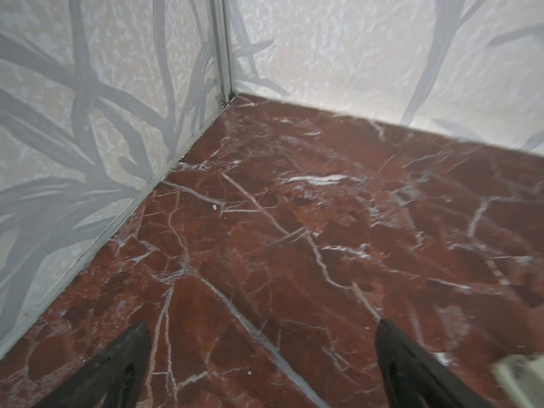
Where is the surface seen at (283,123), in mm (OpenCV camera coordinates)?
(20, -143, 437)

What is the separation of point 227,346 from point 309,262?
11.7 cm

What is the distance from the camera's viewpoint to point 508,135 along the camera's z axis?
0.43 meters

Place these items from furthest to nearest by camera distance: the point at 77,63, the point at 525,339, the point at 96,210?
1. the point at 96,210
2. the point at 77,63
3. the point at 525,339

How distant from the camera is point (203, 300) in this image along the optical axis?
236mm

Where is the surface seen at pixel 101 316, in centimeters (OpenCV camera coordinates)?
(-17.1, 10.5, 22.2)

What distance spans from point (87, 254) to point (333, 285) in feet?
1.11

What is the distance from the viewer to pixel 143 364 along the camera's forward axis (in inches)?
3.51

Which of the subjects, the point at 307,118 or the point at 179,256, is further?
the point at 307,118

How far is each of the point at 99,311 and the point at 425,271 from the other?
35.1 centimetres

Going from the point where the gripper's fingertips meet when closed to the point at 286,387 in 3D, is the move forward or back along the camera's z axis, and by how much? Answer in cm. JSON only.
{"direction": "forward", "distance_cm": 10.2}

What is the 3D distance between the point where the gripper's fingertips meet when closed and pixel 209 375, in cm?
14.6

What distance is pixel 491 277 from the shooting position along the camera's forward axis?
0.871 feet

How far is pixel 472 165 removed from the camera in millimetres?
379

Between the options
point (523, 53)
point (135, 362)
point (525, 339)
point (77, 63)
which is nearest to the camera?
point (135, 362)

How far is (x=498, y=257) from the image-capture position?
0.28 metres

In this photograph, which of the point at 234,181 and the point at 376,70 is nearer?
the point at 234,181

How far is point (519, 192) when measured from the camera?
0.35 metres

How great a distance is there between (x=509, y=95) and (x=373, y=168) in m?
0.26

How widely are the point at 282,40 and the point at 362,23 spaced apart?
5.62 inches

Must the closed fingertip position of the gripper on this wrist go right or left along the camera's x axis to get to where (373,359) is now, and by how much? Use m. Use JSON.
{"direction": "right", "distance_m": 0.097}

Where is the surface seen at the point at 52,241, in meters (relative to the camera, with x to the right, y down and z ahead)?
(-0.273, 0.043, 0.272)

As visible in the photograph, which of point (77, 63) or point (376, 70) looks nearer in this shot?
point (77, 63)

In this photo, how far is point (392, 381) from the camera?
84 mm

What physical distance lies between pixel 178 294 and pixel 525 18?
0.57 meters

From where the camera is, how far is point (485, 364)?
0.706 feet

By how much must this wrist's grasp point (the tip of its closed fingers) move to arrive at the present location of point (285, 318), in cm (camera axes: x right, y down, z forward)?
(1.8, 5.6, 13.5)
